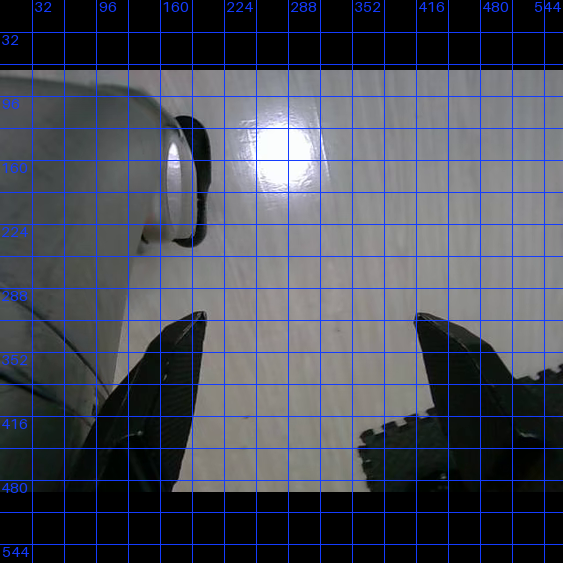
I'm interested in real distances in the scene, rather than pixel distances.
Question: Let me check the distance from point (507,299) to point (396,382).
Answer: 10.3 inches

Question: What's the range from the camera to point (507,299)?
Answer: 26.3 inches

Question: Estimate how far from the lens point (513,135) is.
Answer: 23.2 inches

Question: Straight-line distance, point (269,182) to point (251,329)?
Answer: 9.9 inches

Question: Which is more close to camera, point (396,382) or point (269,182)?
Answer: point (269,182)

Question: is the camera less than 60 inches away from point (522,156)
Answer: yes

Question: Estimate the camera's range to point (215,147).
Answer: 21.1 inches

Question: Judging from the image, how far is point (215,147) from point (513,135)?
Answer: 19.5 inches

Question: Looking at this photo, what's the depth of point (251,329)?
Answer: 24.5 inches

